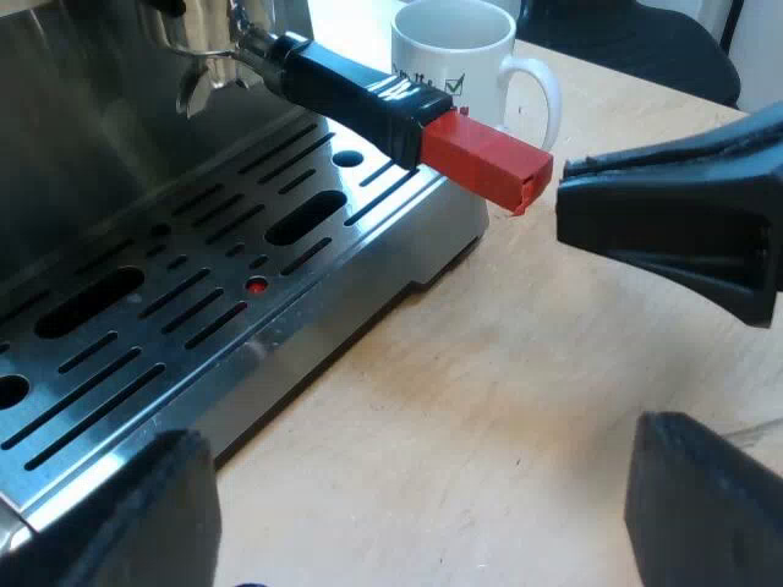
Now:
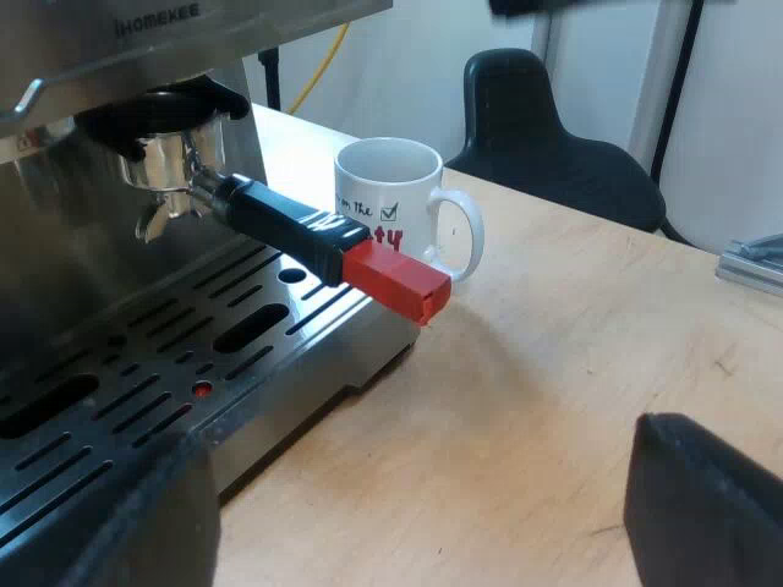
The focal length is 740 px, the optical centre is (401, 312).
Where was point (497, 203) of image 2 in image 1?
[567, 77]
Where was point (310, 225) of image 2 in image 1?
[381, 94]
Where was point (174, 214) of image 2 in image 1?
[218, 84]
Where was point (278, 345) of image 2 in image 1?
[337, 237]
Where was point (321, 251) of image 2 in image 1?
[396, 125]
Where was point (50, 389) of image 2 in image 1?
[92, 284]
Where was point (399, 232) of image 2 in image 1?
[464, 109]
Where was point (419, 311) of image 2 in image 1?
[516, 198]
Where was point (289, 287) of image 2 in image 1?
[345, 172]
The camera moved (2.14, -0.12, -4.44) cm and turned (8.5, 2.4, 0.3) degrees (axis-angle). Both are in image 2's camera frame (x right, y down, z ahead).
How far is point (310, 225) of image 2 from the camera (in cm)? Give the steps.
Match in image 1: (381, 94)
Lens distortion: small
Without the rotation = (381, 94) rotated by (-8.5, -2.4, -0.3) degrees = (350, 209)
Shift in x = 350 - 310 = 40 px
Pixels from centre = 350 - 401 = -51 px
Depth = (focal length * move right - pixels from centre * move ahead) / shift = (740 * 2.14 - (-51) * (-4.44)) / 40 = (1583.6 - 226.44) / 40 = 1357.16 / 40 = 33.9 cm
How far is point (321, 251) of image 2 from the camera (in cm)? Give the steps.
Match in image 1: (396, 125)
Lens distortion: small
Without the rotation = (396, 125) rotated by (-8.5, -2.4, -0.3) degrees = (365, 238)
Shift in x = 365 - 321 = 44 px
Pixels from centre = 365 - 401 = -36 px
Depth = (focal length * move right - pixels from centre * move ahead) / shift = (740 * 2.14 - (-36) * (-4.44)) / 44 = (1583.6 - 159.84) / 44 = 1423.76 / 44 = 32.4 cm
